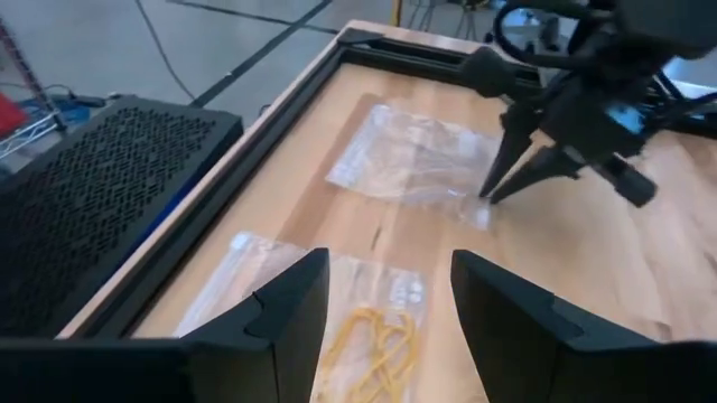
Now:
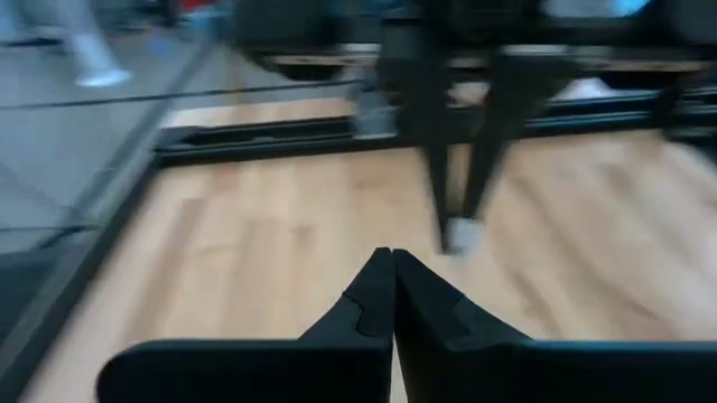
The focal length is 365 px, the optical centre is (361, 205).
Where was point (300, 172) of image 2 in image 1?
[474, 101]
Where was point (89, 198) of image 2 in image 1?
[210, 95]
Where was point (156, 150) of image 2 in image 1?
[343, 44]
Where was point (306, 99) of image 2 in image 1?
[482, 40]
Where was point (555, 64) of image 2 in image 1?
moved
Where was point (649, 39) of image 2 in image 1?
moved
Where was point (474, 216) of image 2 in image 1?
moved
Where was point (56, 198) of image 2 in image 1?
[184, 87]
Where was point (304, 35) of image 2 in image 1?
moved
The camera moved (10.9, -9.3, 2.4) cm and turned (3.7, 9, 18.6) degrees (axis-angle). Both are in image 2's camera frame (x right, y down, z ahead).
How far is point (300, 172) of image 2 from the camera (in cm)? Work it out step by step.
Match in image 1: (474, 101)
Lens distortion: small
Corrected for the turn = (474, 101) rotated by (-3.7, -9, -18.6) degrees = (380, 108)
Parallax in x = 380 - 300 = 80 px
Pixels from centre = 380 - 361 = 19 px
Depth = (focal length * move right - pixels from centre * move ahead) / parallax = (365 * 10.9 - 19 * 2.4) / 80 = (3978.5 - 45.6) / 80 = 3932.9 / 80 = 49.2 cm
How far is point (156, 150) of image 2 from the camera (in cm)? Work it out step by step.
Match in image 1: (343, 44)
Lens distortion: small
Corrected for the turn = (343, 44) rotated by (-3.7, -9, -18.6) degrees = (239, 90)
Parallax in x = 239 - 156 = 83 px
Pixels from centre = 239 - 361 = -122 px
Depth = (focal length * move right - pixels from centre * move ahead) / parallax = (365 * 10.9 - (-122) * 2.4) / 83 = (3978.5 - (-292.8)) / 83 = 4271.3 / 83 = 51.5 cm
